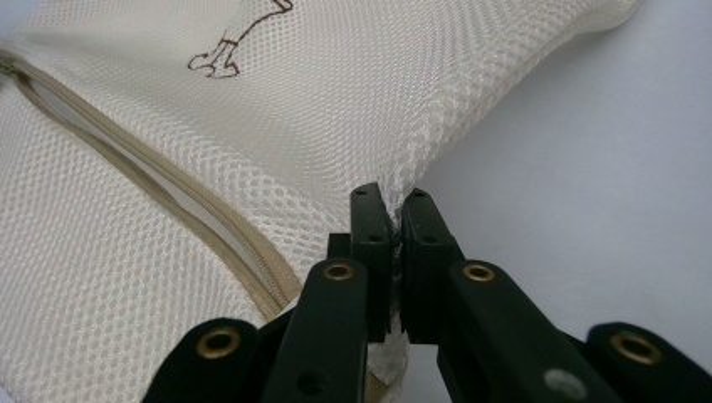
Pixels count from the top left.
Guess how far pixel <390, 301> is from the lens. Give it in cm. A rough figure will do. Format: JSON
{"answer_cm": 8}
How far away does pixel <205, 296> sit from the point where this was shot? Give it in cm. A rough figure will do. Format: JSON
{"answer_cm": 12}
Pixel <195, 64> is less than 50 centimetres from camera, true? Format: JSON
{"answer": true}
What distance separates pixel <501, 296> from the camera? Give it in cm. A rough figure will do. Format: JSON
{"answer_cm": 6}
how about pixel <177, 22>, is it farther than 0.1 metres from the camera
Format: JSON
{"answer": true}
